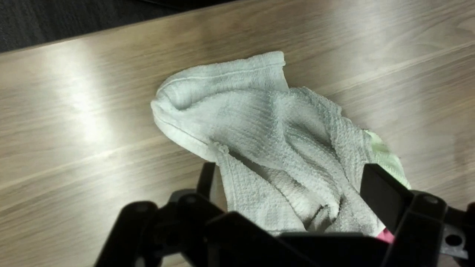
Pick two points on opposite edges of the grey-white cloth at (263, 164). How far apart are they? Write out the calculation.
Physical size ≈ 14.6 cm
Edges: (227, 203), (327, 99)
Apparent size = sqrt((327 - 227)^2 + (203 - 99)^2) = 144 px
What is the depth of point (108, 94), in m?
0.259
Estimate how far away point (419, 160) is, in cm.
35.8
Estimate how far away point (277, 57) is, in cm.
27.9
